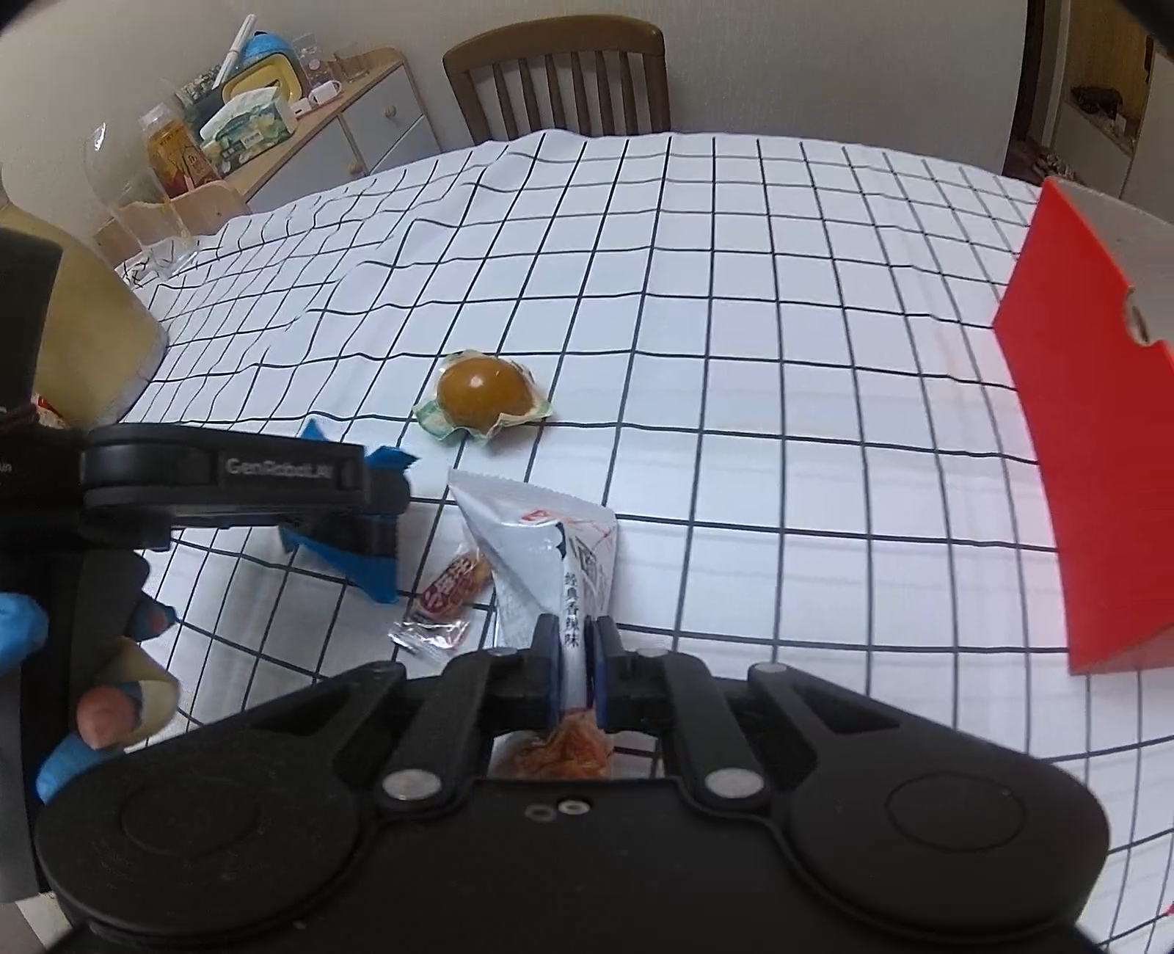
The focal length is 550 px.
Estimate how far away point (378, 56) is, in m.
0.770
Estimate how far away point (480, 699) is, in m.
0.079
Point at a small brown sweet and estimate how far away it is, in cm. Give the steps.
Pixel: (478, 389)
Endpoints: (443, 409), (522, 373)
Span in the image = √((522 - 443)² + (409 - 373)²) = 87 px
Physical span ≈ 4.1 cm
Distance = focal length · physical span / span in the image = 550 · 4.1 / 87 = 25.9 cm
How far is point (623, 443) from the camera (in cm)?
24.5
